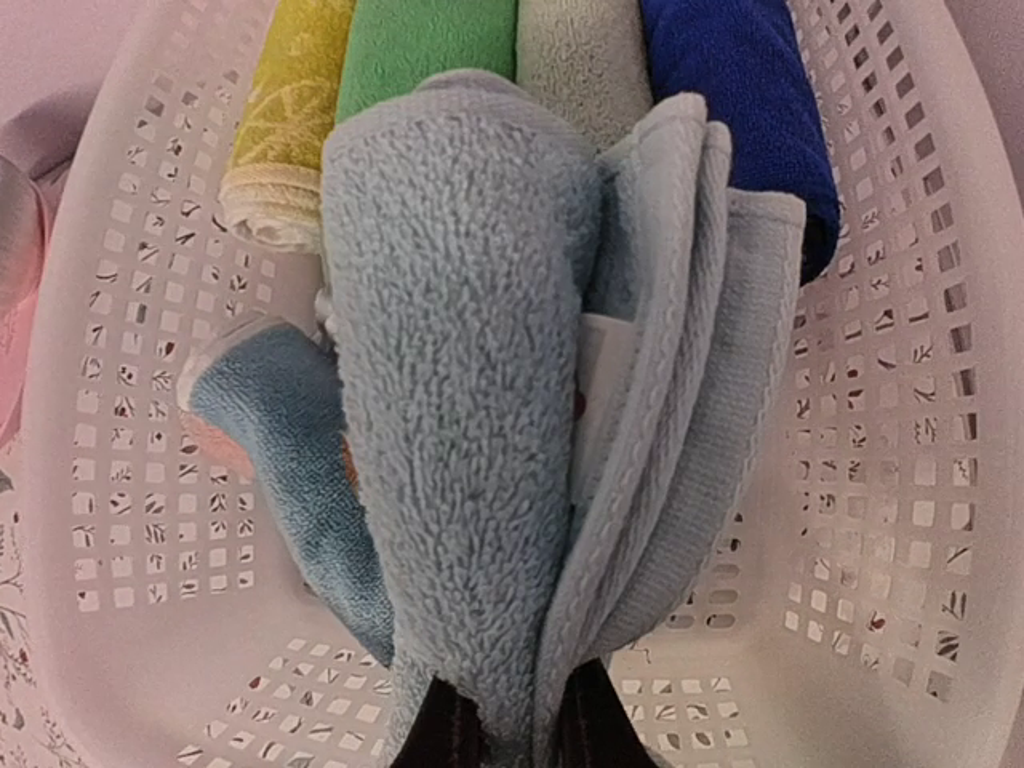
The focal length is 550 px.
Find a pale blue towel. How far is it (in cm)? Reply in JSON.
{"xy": [464, 192], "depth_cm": 7.2}
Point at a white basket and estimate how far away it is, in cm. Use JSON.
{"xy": [848, 632], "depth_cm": 12.6}
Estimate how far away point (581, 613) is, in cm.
7.2
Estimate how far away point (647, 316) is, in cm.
7.8
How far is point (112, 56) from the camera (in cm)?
22.3
